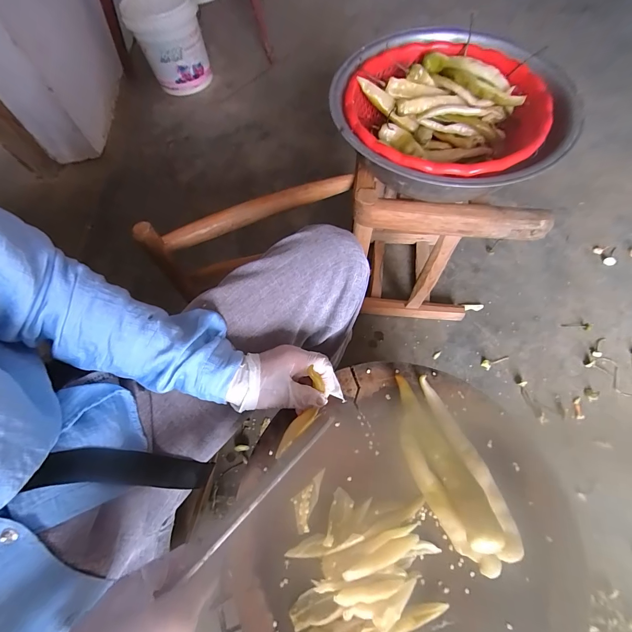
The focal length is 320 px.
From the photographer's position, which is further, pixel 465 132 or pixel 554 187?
pixel 554 187

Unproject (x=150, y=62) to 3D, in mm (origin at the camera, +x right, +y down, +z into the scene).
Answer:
(-609, -931, 1172)

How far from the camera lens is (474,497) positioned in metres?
0.315

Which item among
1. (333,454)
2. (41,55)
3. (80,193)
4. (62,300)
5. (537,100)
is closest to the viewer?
(62,300)

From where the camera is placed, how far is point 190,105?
1.260 m

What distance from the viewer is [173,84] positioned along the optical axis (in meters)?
1.219

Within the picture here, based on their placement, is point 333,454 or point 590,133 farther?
point 590,133

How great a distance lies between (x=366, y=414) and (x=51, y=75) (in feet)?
4.017

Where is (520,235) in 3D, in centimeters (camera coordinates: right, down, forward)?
(33.1, -13.1, 51.6)

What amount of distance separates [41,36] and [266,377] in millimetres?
1156

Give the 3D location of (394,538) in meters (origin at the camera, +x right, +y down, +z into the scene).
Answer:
(0.079, 0.223, 0.320)

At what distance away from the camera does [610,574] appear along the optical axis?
1.953 feet

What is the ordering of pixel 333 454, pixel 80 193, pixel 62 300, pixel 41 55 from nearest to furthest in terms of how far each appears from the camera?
pixel 62 300, pixel 333 454, pixel 41 55, pixel 80 193

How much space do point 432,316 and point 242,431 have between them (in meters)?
0.549

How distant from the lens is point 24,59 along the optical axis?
0.838 m

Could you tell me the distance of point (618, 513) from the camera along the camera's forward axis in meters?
0.632

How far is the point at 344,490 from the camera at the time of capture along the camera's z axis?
351 millimetres

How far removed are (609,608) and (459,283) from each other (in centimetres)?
70.8

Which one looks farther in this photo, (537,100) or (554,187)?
(554,187)

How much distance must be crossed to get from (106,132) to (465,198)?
1215mm

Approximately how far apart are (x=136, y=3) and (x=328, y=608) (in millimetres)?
1490

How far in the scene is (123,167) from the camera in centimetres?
112.1

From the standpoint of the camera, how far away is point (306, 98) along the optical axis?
1.245 metres
